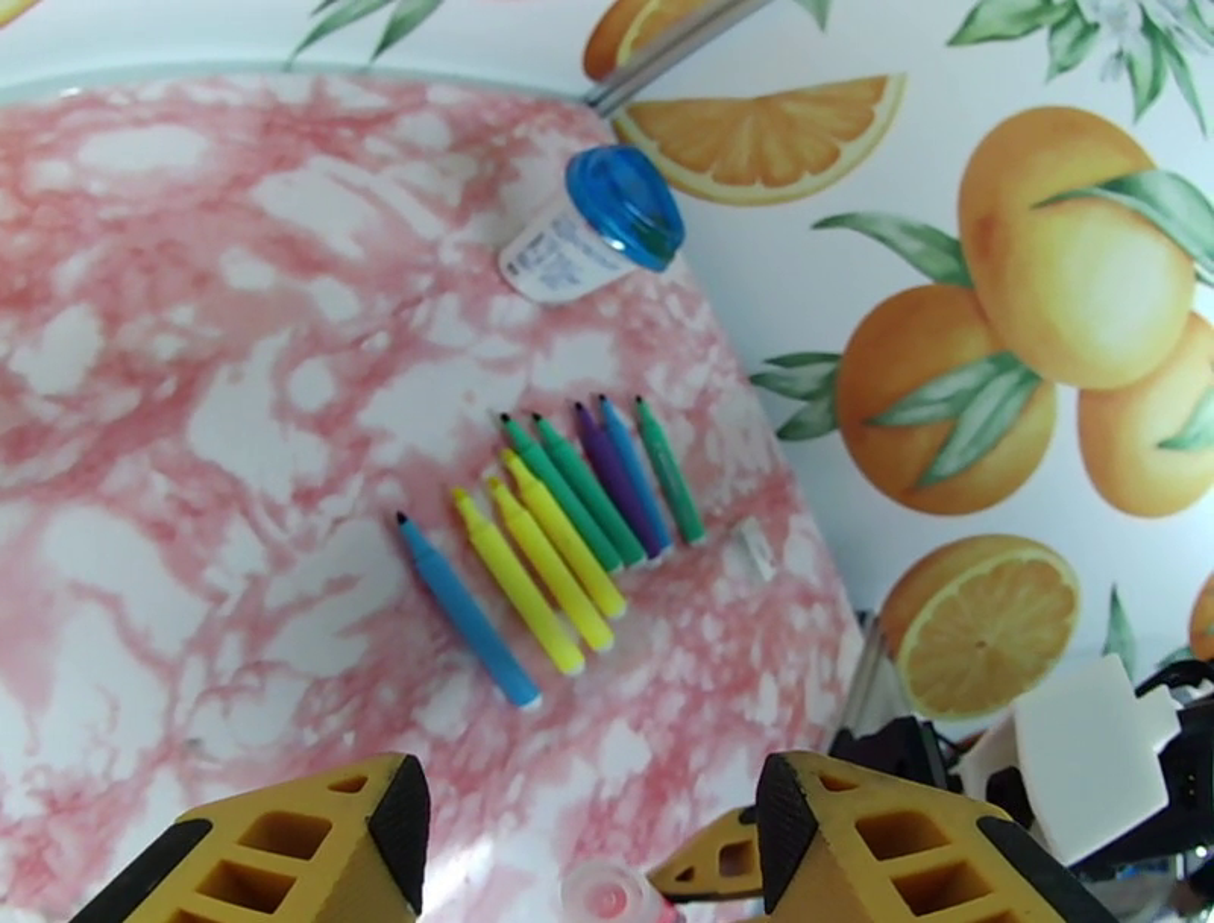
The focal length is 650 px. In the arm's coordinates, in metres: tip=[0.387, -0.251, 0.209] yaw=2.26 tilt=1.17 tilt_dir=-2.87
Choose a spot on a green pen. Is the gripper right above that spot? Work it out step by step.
Green pen: pixel (659, 453)
Where the gripper would land: (256, 765)
Error right in the picture ≈ 0.253 m
Error up in the picture ≈ 0.253 m
Picture right, in the arm's axes = (cos(yaw), sin(yaw)) = (cos(2.26), sin(2.26)) = (-0.636, 0.772)
Picture up, in the arm's axes = (-sin(yaw), cos(yaw)) = (-0.772, -0.636)
Move = error right * picture right + error up * picture up = 0.253 * (-0.636, 0.772) + 0.253 * (-0.772, -0.636) = (-0.356, 0.034) m
New position = tip + move = (0.387, -0.251) + (-0.356, 0.034) = (0.031, -0.217) m
Length of the move = sqrt((-0.356)^2 + 0.034^2) = 0.358 m
Lined up (within 0.02 m)? 0.358 >= 0.02, so no
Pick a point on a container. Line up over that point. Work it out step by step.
Container: pixel (613, 222)
Where the gripper would land: (256, 765)
Error right in the picture ≈ 0.107 m
Error up in the picture ≈ 0.314 m
Picture right, in the arm's axes = (cos(yaw), sin(yaw)) = (cos(2.26), sin(2.26)) = (-0.636, 0.772)
Picture up, in the arm's axes = (-sin(yaw), cos(yaw)) = (-0.772, -0.636)
Move = error right * picture right + error up * picture up = 0.107 * (-0.636, 0.772) + 0.314 * (-0.772, -0.636) = (-0.310, -0.117) m
New position = tip + move = (0.387, -0.251) + (-0.310, -0.117) = (0.077, -0.368) m
Length of the move = sqrt((-0.310)^2 + (-0.117)^2) = 0.331 m
Already lined up (within 0.02 m)? 0.331 >= 0.02, so no
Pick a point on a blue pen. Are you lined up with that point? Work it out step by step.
Blue pen: pixel (431, 565)
Where the gripper would land: (256, 765)
Error right in the picture ≈ 0.071 m
Error up in the picture ≈ 0.111 m
Picture right, in the arm's axes = (cos(yaw), sin(yaw)) = (cos(2.26), sin(2.26)) = (-0.636, 0.772)
Picture up, in the arm's axes = (-sin(yaw), cos(yaw)) = (-0.772, -0.636)
Move = error right * picture right + error up * picture up = 0.071 * (-0.636, 0.772) + 0.111 * (-0.772, -0.636) = (-0.131, -0.016) m
New position = tip + move = (0.387, -0.251) + (-0.131, -0.016) = (0.256, -0.267) m
Length of the move = sqrt((-0.131)^2 + (-0.016)^2) = 0.132 m
Lined up (within 0.02 m)? 0.132 >= 0.02, so no
